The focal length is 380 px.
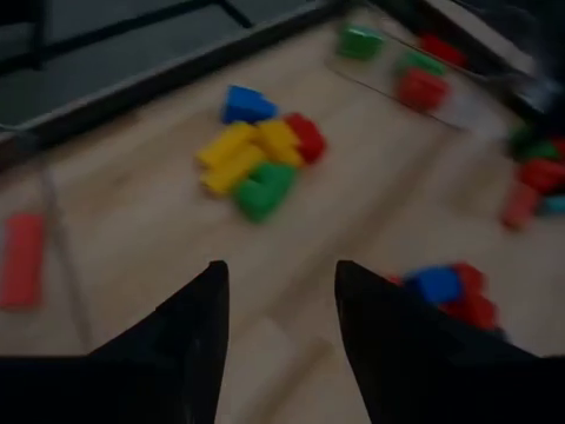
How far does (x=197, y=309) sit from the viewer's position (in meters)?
0.073

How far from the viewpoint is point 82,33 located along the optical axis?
1550 millimetres

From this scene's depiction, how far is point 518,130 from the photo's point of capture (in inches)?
24.09

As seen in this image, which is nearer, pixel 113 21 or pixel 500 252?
pixel 500 252

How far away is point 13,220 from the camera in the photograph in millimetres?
298

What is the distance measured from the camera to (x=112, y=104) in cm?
38.8

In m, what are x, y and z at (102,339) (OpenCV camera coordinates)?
(-0.142, 0.101, 0.289)

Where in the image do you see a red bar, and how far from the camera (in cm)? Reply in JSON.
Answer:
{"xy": [21, 256], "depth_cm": 28.5}

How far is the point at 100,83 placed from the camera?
4.764 ft

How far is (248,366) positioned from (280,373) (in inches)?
1.11

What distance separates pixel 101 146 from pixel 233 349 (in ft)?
0.778

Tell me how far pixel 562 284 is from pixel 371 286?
0.507 meters

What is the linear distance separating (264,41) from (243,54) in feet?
0.142

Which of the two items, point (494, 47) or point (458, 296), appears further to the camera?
point (494, 47)

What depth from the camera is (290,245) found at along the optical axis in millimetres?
386

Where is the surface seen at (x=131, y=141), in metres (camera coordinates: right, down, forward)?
(-0.158, -0.073, 0.386)

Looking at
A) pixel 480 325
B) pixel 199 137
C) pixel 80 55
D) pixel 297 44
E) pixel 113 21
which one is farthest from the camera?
pixel 113 21

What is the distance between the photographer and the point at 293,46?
21.67 inches
